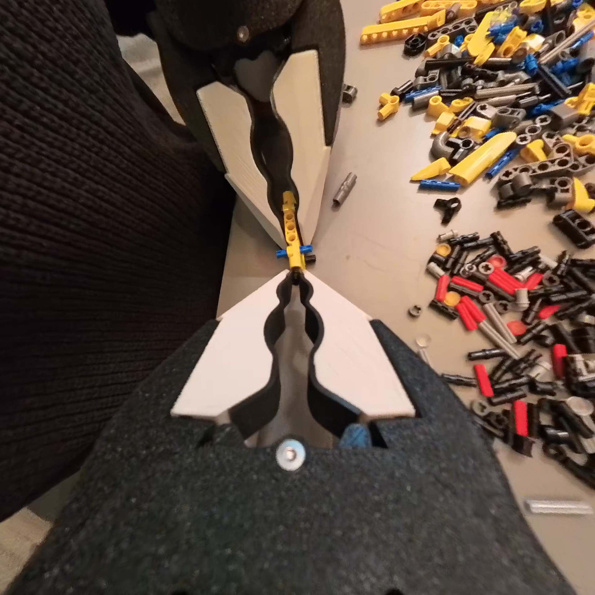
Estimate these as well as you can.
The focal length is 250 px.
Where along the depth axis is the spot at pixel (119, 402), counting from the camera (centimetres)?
Close to 14.1 centimetres.
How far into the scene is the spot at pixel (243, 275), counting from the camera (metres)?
Depth: 0.191 metres.
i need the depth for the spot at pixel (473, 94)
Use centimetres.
16.6 centimetres from the camera.
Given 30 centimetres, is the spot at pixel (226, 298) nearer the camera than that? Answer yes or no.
Yes.
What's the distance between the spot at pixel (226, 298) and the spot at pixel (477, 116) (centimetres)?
21.4 centimetres or so.
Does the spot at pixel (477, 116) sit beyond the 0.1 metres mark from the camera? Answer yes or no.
Yes.
